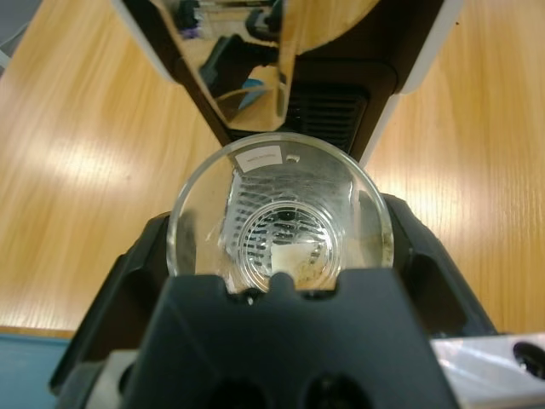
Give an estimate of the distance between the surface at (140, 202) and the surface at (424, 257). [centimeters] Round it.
22 centimeters
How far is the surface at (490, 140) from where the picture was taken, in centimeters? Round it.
20 centimeters
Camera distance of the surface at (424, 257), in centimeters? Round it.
8 centimeters
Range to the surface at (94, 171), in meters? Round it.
0.24 meters
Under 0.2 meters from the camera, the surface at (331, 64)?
Yes
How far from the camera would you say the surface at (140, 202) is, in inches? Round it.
9 inches
